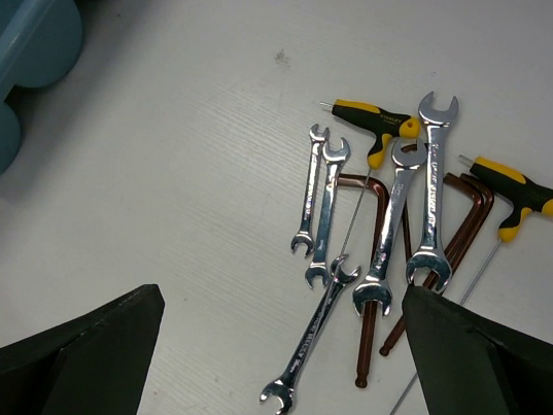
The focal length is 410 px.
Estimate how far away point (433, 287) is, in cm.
32.9
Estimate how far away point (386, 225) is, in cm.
33.6
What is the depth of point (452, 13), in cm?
36.1
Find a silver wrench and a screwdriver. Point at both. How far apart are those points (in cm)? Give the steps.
Silver wrench: at (281, 387), depth ≈ 34.2 cm
Screwdriver: at (528, 197), depth ≈ 31.6 cm
Difference in the image plane ≈ 25.1 cm
Depth difference = 34.2 - 31.6 = 2.6 cm
Total distance = √(difference in the image plane² + depth difference²) = √(25.1² + 2.6²) = 25.2 cm
